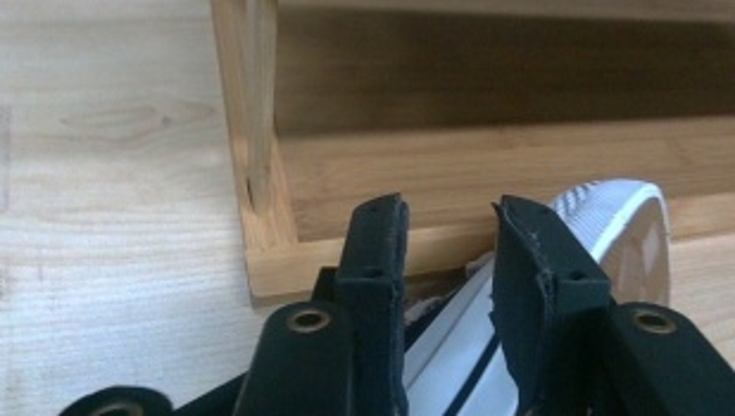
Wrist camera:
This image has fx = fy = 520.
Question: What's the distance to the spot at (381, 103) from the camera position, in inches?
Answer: Seen from the camera, the spot at (381, 103) lies at a depth of 10.3 in.

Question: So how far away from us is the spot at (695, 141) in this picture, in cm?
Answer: From where the picture was taken, the spot at (695, 141) is about 29.1 cm away.

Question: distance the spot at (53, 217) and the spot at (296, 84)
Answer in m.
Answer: From the spot at (53, 217) to the spot at (296, 84) it is 0.120 m.

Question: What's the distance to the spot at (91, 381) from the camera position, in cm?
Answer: From the lens, the spot at (91, 381) is about 17.1 cm away.

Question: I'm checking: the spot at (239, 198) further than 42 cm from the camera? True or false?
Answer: false

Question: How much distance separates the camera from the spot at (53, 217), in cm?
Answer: Measured from the camera, the spot at (53, 217) is 20.2 cm away.

